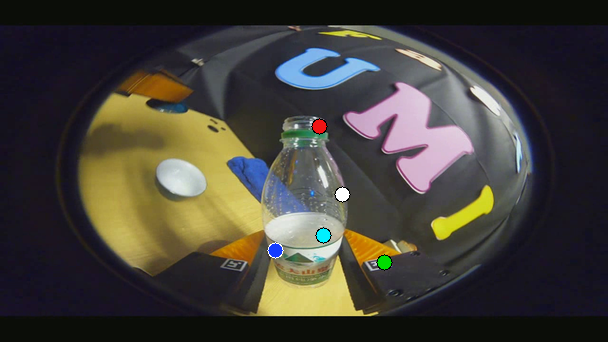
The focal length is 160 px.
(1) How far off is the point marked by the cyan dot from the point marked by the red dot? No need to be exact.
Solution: 0.09 meters.
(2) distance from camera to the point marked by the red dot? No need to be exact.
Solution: 0.10 meters.
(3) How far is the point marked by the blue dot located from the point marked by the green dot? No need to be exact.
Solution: 0.08 meters.
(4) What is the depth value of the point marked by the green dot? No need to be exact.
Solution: 0.07 meters.
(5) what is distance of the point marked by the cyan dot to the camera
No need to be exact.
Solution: 0.10 meters.
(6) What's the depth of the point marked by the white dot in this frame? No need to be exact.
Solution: 0.11 meters.
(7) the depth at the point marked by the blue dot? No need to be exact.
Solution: 0.11 meters.
